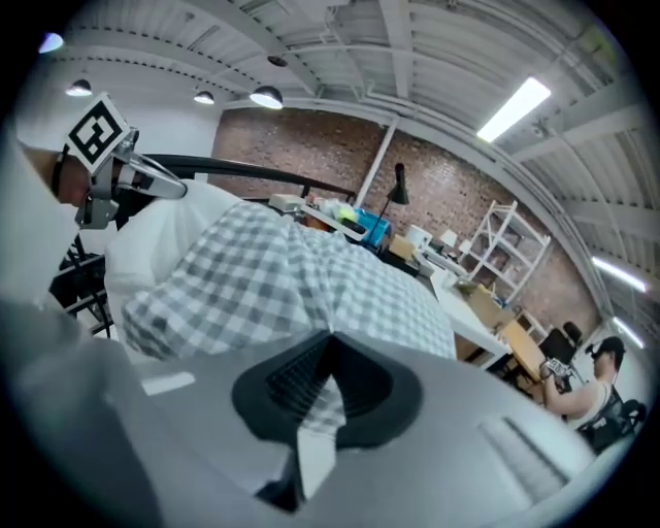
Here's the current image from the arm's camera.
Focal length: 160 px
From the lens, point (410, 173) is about 234 centimetres away.
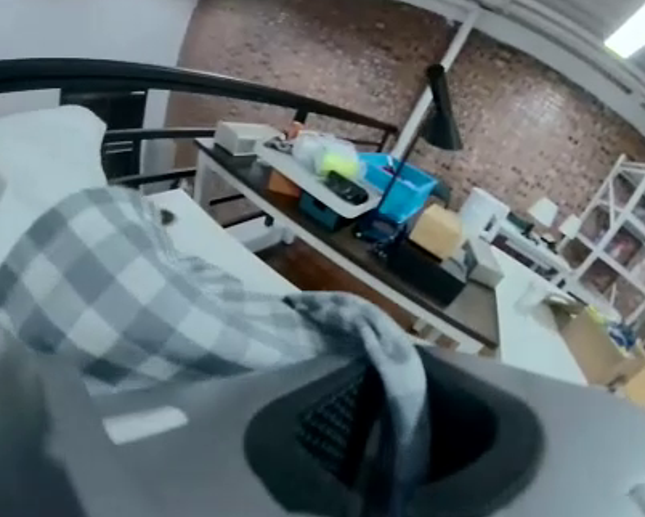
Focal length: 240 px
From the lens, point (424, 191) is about 87 centimetres away.
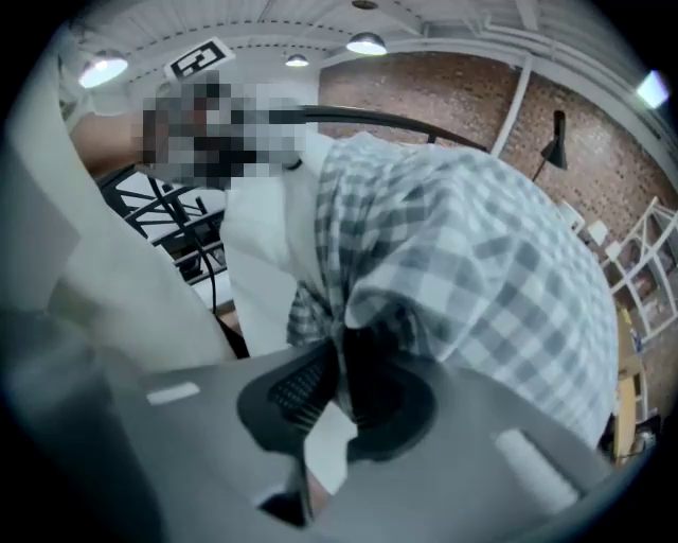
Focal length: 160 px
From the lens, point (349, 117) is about 63 centimetres away.
